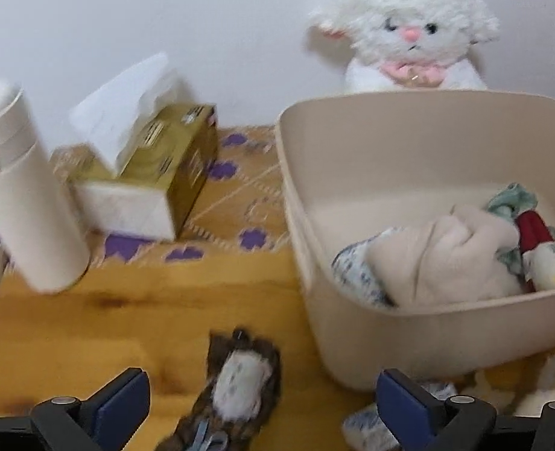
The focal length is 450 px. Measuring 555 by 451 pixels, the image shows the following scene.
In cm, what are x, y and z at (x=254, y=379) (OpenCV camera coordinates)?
(-1.3, 9.0, 25.4)

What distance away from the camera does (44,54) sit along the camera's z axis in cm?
41.9

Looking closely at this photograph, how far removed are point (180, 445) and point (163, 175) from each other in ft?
0.692

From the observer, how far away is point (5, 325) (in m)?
0.331

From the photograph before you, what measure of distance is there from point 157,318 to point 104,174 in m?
0.128

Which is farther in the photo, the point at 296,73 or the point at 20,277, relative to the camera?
the point at 296,73

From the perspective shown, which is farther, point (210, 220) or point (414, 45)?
point (210, 220)

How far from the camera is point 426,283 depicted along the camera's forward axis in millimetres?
243

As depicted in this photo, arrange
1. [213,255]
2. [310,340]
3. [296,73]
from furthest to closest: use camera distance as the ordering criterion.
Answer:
[296,73] > [213,255] > [310,340]

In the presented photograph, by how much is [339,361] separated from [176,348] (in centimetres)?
12.6

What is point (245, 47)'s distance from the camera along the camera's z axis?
1.479 feet

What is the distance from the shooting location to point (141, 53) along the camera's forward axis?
441 millimetres

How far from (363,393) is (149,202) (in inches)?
8.74

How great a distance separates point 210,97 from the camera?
49.1 centimetres

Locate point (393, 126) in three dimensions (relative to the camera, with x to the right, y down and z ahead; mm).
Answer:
(96, -84, 365)

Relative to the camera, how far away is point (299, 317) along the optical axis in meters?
0.339

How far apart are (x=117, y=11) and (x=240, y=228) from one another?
0.255m

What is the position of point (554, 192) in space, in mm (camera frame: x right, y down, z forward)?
(274, -39, 388)

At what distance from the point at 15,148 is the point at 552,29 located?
1.852ft

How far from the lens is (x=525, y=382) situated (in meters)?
0.280

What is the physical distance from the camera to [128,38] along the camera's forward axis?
1.391ft

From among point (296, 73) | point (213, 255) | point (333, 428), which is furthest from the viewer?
point (296, 73)

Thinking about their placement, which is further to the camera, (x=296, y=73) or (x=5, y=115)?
(x=296, y=73)
